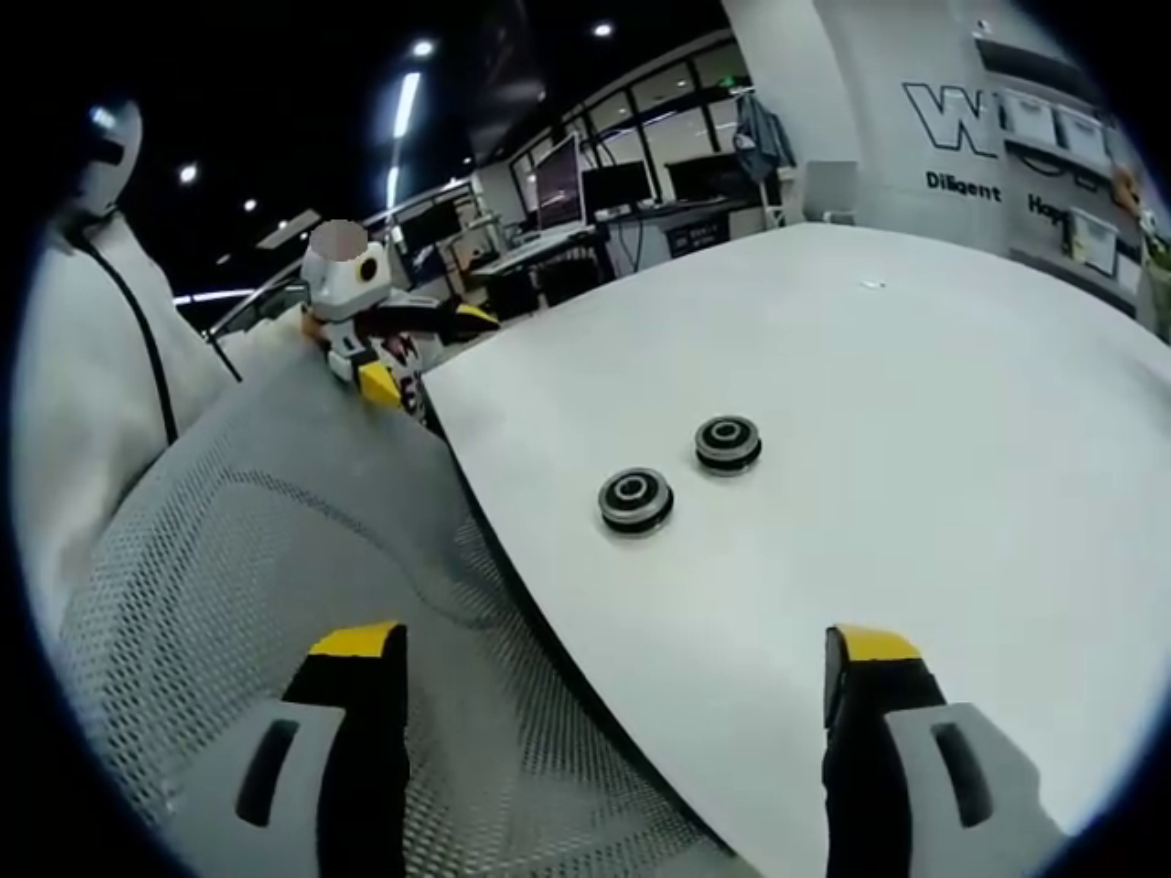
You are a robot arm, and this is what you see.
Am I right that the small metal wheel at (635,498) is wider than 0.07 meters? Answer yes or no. no
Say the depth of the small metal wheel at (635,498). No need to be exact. 0.22 meters
